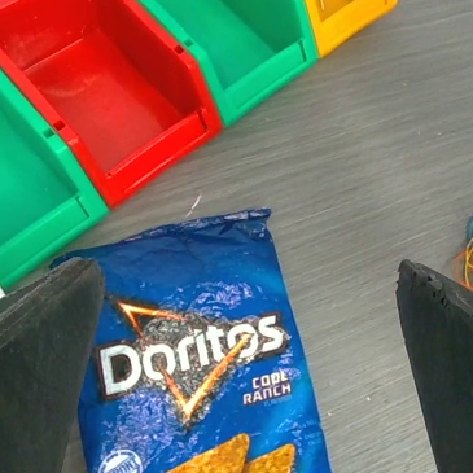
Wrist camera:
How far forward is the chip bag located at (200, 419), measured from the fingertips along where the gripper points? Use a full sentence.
The approach depth from the fingertips to the chip bag located at (200, 419) is about 35mm.
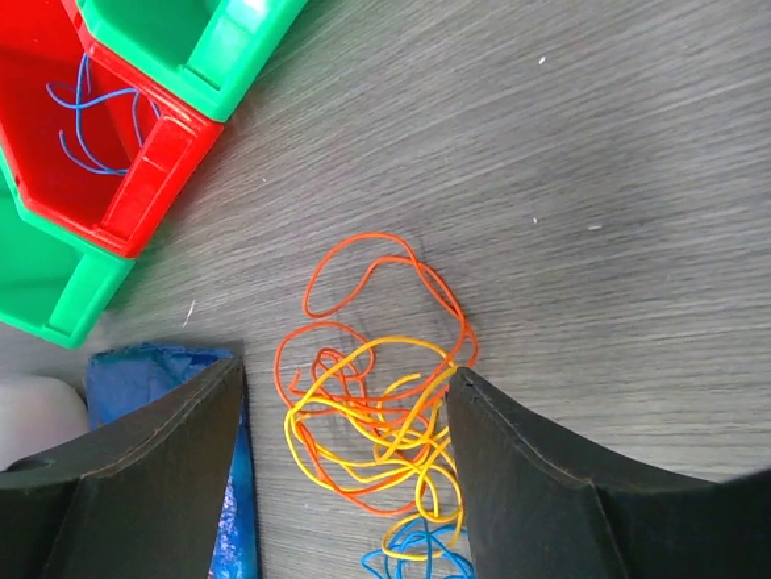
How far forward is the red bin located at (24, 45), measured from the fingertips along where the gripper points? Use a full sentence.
The approach depth from the fingertips to the red bin located at (24, 45) is about 277mm.
